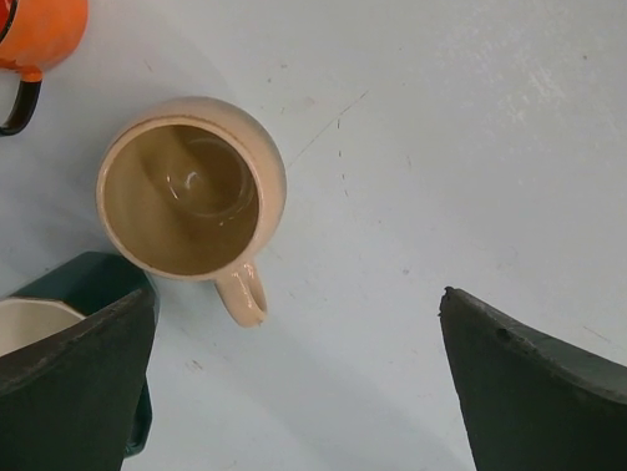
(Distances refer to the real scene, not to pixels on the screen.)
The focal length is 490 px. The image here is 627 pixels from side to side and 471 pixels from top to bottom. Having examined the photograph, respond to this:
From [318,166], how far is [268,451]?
0.758ft

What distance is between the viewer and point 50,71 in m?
0.306

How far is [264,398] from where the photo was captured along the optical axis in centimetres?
37.3

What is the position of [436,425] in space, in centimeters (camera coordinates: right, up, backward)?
(9.8, -15.0, -38.3)

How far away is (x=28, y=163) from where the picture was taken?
1.051 feet

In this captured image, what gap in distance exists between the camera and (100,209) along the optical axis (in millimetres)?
241

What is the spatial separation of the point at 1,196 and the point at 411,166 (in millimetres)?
279

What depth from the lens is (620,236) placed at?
344 millimetres

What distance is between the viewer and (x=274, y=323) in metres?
0.356

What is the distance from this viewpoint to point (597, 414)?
7.0 cm

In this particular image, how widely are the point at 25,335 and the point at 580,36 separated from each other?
1.207 feet

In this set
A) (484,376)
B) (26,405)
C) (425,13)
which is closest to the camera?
(26,405)

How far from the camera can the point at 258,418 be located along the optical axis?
37.8 centimetres

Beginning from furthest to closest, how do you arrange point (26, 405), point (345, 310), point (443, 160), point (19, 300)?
point (345, 310) → point (443, 160) → point (19, 300) → point (26, 405)

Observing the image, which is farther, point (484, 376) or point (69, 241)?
point (69, 241)

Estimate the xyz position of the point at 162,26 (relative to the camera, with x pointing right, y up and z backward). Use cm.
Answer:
(-9.4, 12.9, -30.0)

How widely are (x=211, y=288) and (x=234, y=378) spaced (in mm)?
75

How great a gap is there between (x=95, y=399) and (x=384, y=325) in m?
0.275

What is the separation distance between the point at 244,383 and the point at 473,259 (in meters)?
0.192

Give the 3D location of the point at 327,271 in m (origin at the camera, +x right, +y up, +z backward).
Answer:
(0.010, -0.025, -0.346)

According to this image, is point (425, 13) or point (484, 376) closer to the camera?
point (484, 376)

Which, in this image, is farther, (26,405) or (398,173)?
(398,173)

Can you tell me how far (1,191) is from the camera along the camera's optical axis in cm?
32.5
